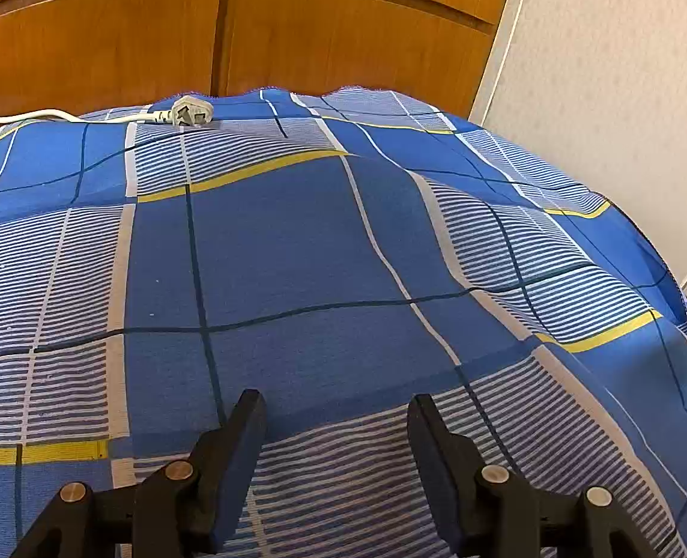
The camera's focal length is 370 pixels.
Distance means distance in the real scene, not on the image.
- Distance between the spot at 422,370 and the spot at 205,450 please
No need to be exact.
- 9cm
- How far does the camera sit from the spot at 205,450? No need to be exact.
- 8cm
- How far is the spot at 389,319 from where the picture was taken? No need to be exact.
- 16cm
